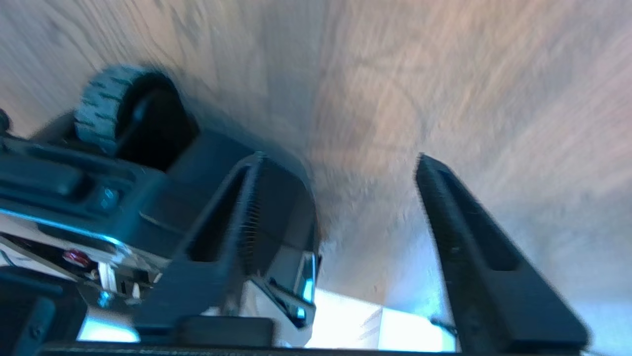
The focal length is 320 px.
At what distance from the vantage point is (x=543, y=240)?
0.52 metres

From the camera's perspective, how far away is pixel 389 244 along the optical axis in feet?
2.15

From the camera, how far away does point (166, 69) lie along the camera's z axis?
42.5 cm

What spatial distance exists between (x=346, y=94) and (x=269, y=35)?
0.358 ft

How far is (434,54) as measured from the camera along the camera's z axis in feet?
1.03

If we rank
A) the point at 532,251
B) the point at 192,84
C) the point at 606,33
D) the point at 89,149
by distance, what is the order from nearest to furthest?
the point at 606,33, the point at 89,149, the point at 192,84, the point at 532,251

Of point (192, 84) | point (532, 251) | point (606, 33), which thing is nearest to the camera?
point (606, 33)

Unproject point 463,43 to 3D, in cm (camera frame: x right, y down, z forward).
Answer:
(13.7, -12.9, 29.8)

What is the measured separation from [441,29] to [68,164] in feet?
1.27

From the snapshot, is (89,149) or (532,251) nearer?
(89,149)

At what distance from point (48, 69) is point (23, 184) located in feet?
0.94

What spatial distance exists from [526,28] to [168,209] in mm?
363

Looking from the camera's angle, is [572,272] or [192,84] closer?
[192,84]

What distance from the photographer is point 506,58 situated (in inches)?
11.73

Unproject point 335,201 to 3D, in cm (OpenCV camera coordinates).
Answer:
(3.4, 3.7, 57.9)

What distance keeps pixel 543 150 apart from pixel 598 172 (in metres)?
0.07

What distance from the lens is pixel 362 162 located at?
0.47 metres

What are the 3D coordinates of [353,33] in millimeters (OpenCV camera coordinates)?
(37, -148, 319)

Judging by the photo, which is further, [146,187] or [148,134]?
[148,134]

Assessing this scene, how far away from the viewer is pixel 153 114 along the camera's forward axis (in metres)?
0.40

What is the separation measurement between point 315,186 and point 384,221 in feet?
0.48

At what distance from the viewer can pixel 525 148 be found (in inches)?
14.82

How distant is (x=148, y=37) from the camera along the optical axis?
1.274ft
